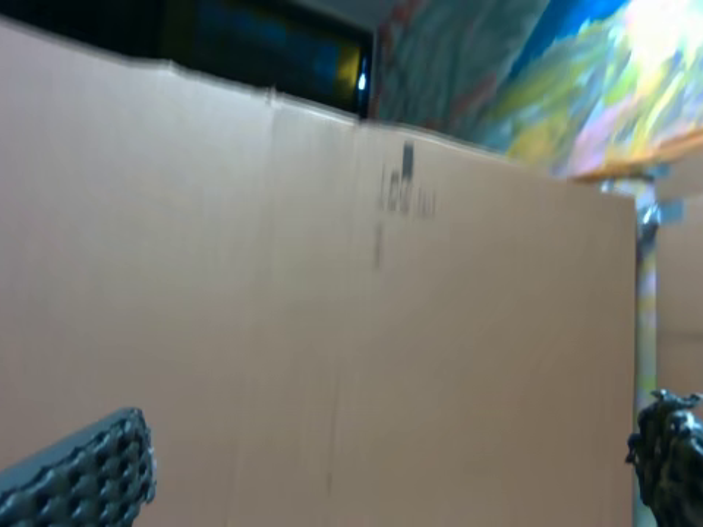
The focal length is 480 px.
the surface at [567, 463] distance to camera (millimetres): 640
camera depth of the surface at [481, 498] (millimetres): 591
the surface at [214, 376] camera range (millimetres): 477
